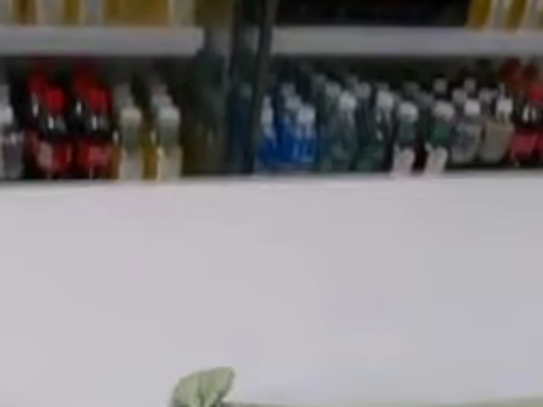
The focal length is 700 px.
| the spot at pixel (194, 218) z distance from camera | 470 mm |
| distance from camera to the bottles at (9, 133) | 1137 mm |
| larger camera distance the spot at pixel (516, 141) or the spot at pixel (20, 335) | the spot at pixel (516, 141) |
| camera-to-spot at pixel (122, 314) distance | 371 mm |
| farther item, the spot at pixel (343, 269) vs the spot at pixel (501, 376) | the spot at pixel (343, 269) |
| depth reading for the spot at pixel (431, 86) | 1578 mm |
